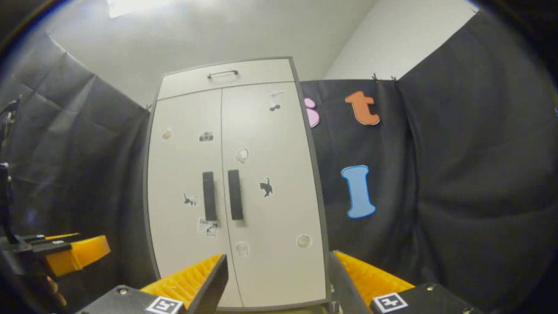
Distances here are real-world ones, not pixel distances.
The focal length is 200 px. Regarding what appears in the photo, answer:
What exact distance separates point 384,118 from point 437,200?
666 millimetres

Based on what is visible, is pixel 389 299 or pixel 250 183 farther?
pixel 250 183

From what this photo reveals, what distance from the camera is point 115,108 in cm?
96.7

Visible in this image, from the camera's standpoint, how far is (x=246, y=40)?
6.635 feet

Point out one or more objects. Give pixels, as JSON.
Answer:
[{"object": "plain white wall", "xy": [402, 30]}]

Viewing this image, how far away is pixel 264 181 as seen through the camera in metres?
0.530

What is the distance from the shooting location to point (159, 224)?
0.466 metres

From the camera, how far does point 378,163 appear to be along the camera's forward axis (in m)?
1.029

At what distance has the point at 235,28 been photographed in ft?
5.831

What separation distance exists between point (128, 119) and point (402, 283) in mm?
1565

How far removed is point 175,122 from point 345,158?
34.34 inches

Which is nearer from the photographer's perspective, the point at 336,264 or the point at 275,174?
the point at 336,264

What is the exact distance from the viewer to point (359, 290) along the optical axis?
0.257ft

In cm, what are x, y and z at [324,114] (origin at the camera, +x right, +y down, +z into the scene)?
(28.4, -30.3, 116.5)

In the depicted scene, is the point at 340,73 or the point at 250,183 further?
the point at 340,73

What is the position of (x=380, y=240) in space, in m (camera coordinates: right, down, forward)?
(0.577, 0.515, 0.897)

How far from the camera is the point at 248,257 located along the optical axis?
45.9 cm

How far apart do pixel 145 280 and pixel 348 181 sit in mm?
1410
